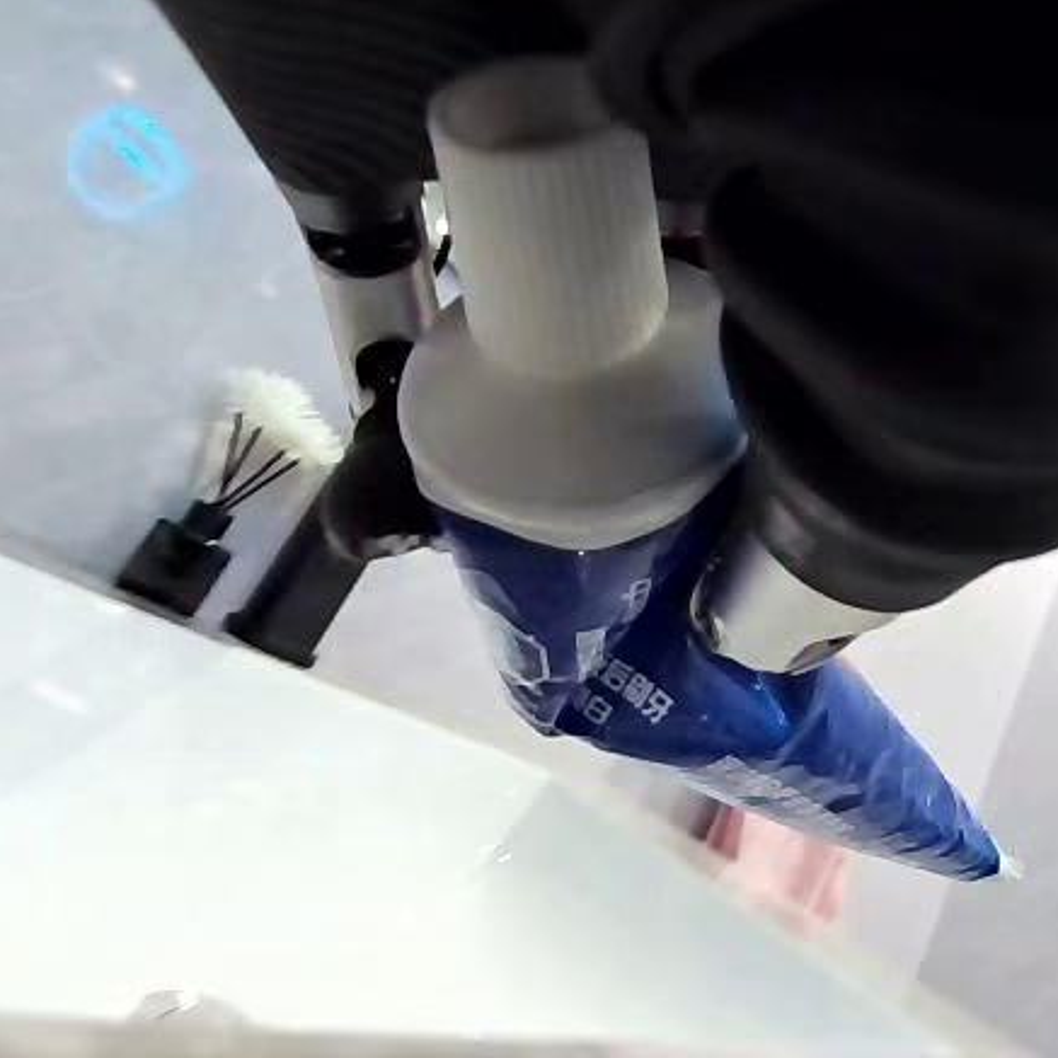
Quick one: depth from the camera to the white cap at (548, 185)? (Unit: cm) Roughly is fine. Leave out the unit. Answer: 7
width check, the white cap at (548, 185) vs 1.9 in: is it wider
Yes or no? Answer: No
